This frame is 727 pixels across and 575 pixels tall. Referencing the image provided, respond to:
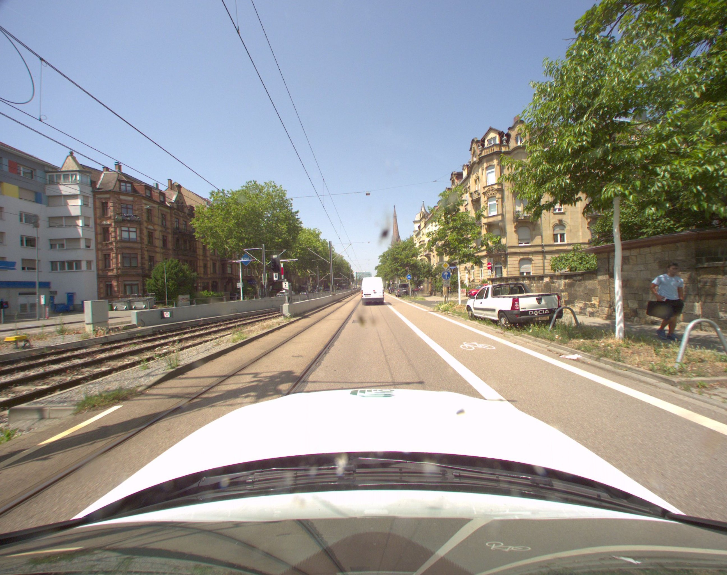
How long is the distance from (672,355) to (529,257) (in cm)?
2972

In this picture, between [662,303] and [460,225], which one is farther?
[460,225]

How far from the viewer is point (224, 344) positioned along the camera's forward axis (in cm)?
730

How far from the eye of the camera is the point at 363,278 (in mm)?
23784

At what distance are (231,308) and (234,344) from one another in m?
18.6

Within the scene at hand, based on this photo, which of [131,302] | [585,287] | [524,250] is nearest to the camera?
[585,287]

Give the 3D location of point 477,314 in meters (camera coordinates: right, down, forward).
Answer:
(4.52, 1.17, 11.33)

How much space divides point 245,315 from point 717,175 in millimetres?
24980

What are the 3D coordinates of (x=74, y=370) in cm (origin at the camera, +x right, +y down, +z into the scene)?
(-735, 208, 679)

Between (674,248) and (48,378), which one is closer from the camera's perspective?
(48,378)

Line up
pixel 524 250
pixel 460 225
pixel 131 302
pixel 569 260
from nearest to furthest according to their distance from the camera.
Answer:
1. pixel 460 225
2. pixel 569 260
3. pixel 524 250
4. pixel 131 302

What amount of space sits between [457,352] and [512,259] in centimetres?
2891

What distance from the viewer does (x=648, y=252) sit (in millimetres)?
8287

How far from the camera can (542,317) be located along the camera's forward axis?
8.55 metres

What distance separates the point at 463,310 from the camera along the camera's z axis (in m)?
14.5

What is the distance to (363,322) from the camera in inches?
484

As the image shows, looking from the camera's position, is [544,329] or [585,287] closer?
[544,329]

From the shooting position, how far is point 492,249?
31863mm

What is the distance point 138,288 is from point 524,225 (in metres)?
50.0

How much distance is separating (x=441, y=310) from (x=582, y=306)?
6.86 m

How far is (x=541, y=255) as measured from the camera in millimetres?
31102

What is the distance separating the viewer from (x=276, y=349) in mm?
7032

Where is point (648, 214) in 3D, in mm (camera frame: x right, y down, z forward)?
(4798, -1200, 4654)
